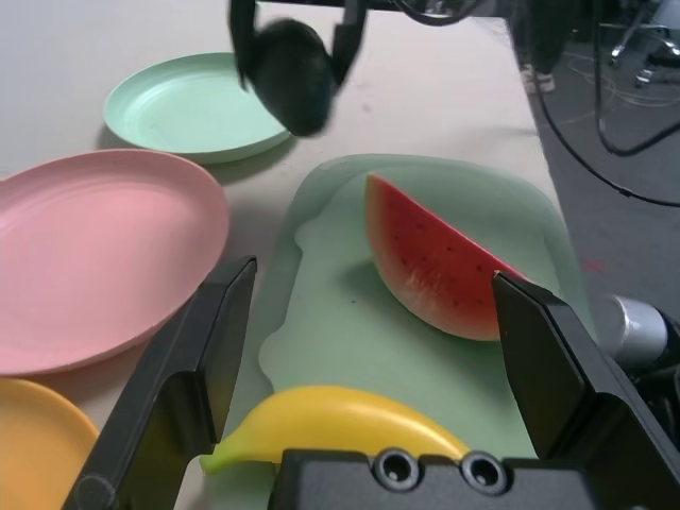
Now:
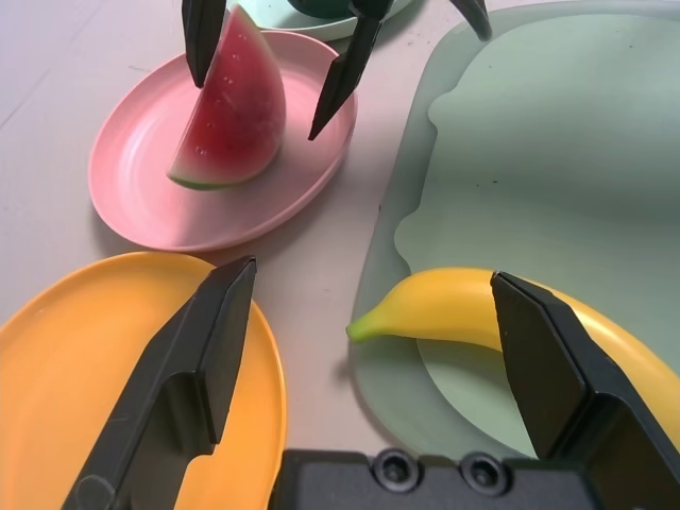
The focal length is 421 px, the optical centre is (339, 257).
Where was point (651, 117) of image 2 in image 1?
hidden
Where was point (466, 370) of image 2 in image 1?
hidden
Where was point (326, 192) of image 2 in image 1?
hidden
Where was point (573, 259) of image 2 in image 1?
[419, 376]
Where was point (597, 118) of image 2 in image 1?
hidden
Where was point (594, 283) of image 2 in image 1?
[437, 397]
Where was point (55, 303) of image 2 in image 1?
out of view
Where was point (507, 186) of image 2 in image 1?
[363, 307]
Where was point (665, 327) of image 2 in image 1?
[493, 437]
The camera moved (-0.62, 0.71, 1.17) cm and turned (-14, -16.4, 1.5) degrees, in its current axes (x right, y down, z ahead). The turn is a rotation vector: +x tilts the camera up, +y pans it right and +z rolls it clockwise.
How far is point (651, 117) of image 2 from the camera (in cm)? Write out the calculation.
Same point in image 1: hidden, so can't triangulate
Estimated depth ≈ 24.0 cm
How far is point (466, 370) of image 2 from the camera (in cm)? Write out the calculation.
Same point in image 1: hidden, so can't triangulate
Estimated depth ≈ 20.4 cm
